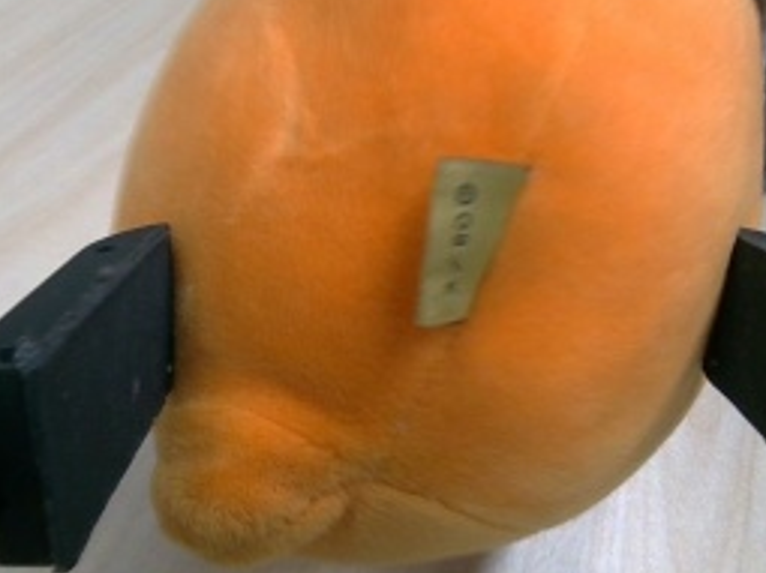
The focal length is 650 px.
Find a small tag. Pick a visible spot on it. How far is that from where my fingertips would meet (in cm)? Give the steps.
Where the fingertips would meet: pixel (440, 259), depth: about 11.4 cm
Small tag: pixel (464, 244), depth: about 7.5 cm
Forward = object depth - fingertip depth = 7.5 - 11.4 = -3.9 cm
Right of the fingertips: about 0.0 cm
Down from the fingertips: about -0.4 cm
Distance = sqrt(forward^2 + right^2 + down^2) = sqrt((-3.9)^2 + 0.0^2 + (-0.4)^2) = 3.9 cm
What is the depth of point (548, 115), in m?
0.074
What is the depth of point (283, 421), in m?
0.085
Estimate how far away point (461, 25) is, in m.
0.074
